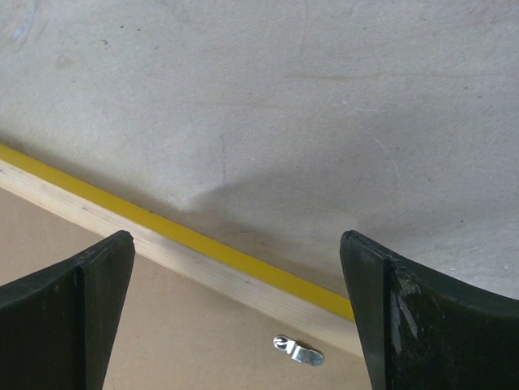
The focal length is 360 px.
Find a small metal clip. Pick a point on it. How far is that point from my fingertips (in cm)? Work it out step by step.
Where the fingertips would meet: pixel (236, 238), depth ≈ 15.0 cm
Small metal clip: pixel (301, 354), depth ≈ 16.9 cm
Forward = object depth - fingertip depth = 16.9 - 15.0 = 1.9 cm
Right of the fingertips ≈ 3.1 cm
Down from the fingertips ≈ 5.8 cm
Straight-line distance = √(forward² + right² + down²) = √(1.9² + 3.1² + 5.8²) = 6.8 cm
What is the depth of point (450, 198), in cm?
14.7
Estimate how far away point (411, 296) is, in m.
0.09
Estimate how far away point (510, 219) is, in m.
0.14
